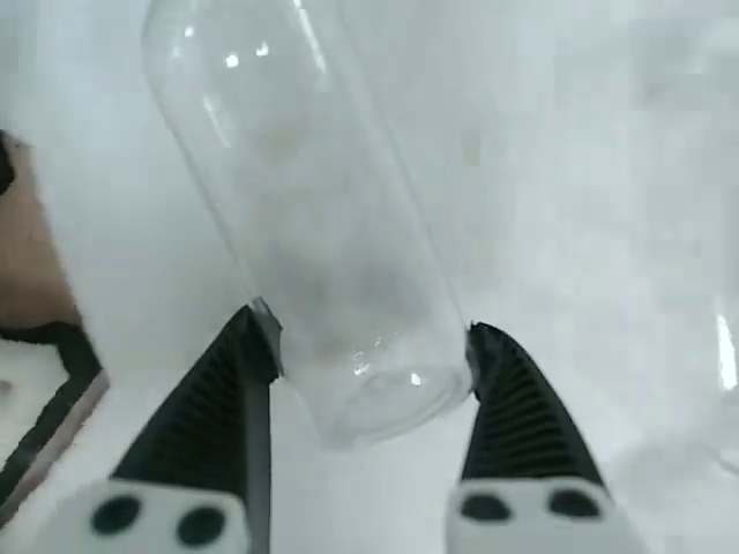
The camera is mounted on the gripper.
depth of the spot at <5, 45>
[mm] Roughly is fine. Leave out the unit.

151

how far the spot at <23, 300> from the spot at <79, 126>
[mm] Roughly is fine. Leave out the unit.

54

Is the spot at <4, 120> less than 300 mm out from the lens?

Yep.

What distance is the spot at <23, 300> from the camera at? [mm] Roughly is fine. Leave out the unit.

155

please estimate depth for the spot at <79, 126>
[mm] Roughly is fine. Leave out the unit.

153

what's the real distance the spot at <372, 341> to the spot at <351, 150>
[mm] Roughly is fine. Leave out the unit.

55

